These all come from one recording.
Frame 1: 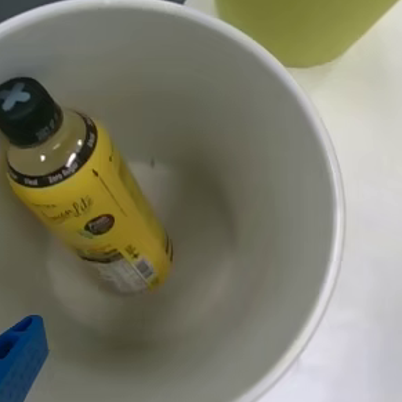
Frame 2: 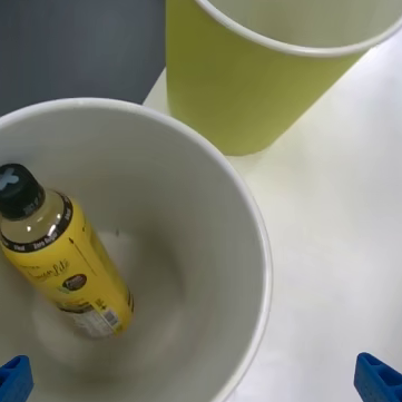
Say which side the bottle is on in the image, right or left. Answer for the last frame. left
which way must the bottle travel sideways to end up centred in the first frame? right
